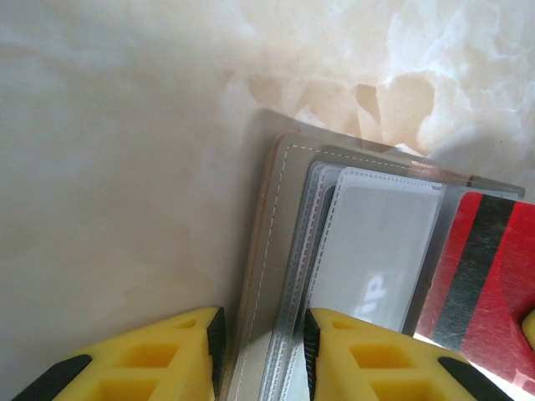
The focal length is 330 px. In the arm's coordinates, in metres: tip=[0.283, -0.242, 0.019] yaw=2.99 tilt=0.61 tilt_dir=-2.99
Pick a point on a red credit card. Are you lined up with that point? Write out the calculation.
Red credit card: at (480, 298)
Where the gripper would land if it went straight down: (264, 323)
Gap right in the image ≈ 0.078 m
Gap up in the image ≈ -0.007 m (measured parallel to the ground, though from here the point appears above the landing spot)
Image right, in the arm's axes = (cos(yaw), sin(yaw)) = (cos(2.99), sin(2.99)) = (-0.989, 0.151)
Image up, in the arm's axes = (-sin(yaw), cos(yaw)) = (-0.151, -0.989)
Move = gap right · image right + gap up · image up = 0.078 · (-0.989, 0.151) + (-0.007) · (-0.151, -0.989) = (-0.076, 0.019) m
Goal = tip + move = (0.283, -0.242) + (-0.076, 0.019) = (0.207, -0.223) m
Length of the move = √((-0.076)² + 0.019²) = 0.078 m
Lined up (within 0.02 m)? 0.078 ≥ 0.02, so no
